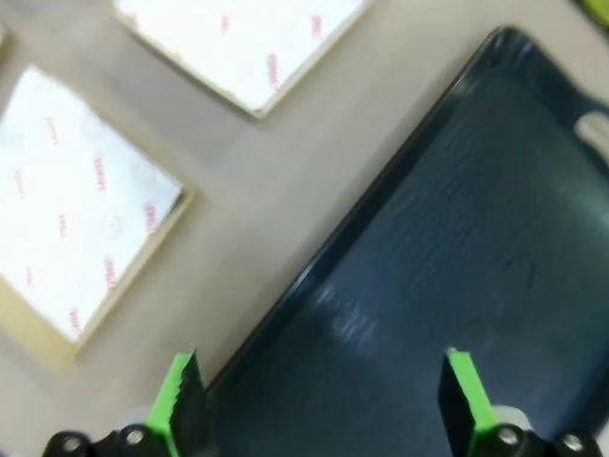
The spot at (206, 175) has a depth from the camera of 10.5 in.
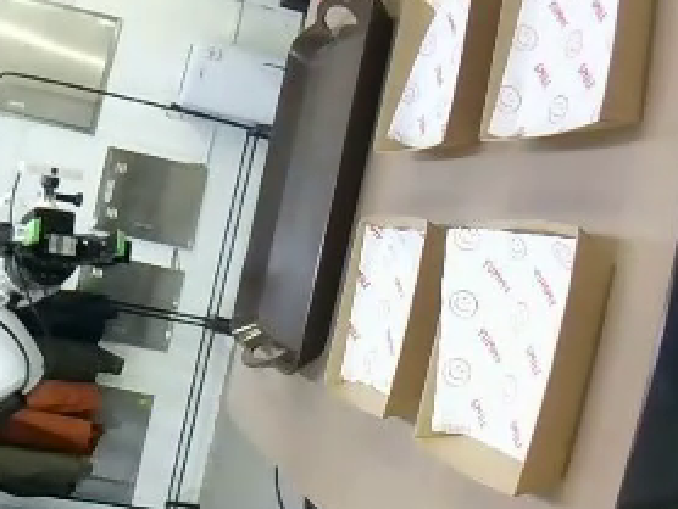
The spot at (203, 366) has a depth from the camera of 172.8 in.
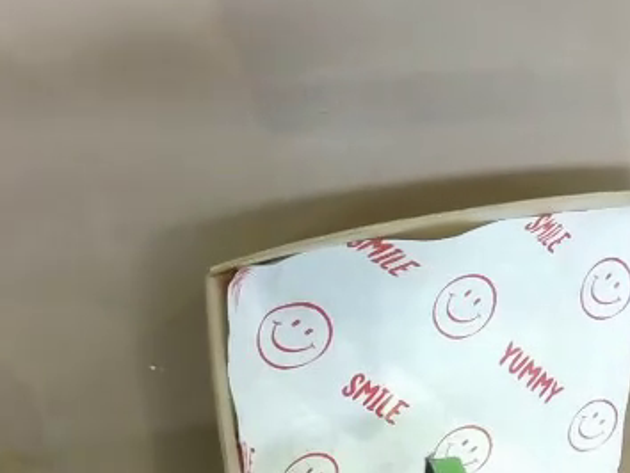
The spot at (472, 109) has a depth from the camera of 6.0 in.
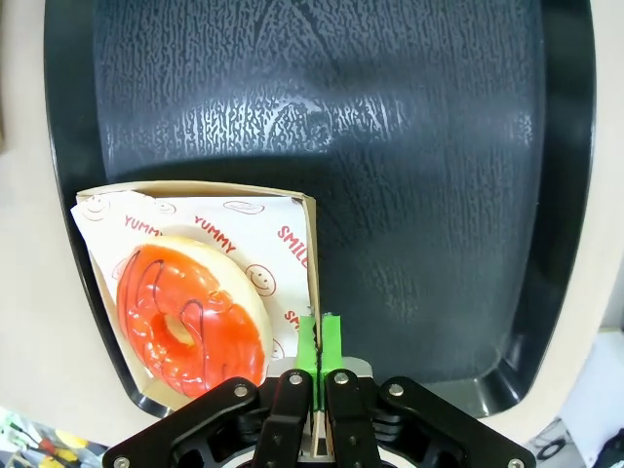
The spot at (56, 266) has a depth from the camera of 8.3 in.
